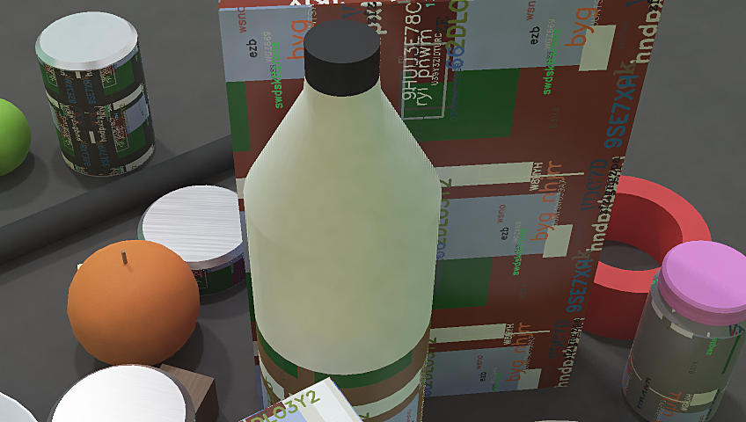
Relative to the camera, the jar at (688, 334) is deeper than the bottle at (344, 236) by 16 centimetres.
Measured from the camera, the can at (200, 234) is 70 centimetres away.
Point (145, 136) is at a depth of 79 centimetres.
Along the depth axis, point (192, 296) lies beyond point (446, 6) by 19 centimetres.
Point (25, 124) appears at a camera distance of 78 centimetres.
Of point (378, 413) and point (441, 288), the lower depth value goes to point (378, 413).
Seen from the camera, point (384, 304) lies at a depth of 44 centimetres.
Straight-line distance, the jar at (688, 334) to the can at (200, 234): 33 centimetres.
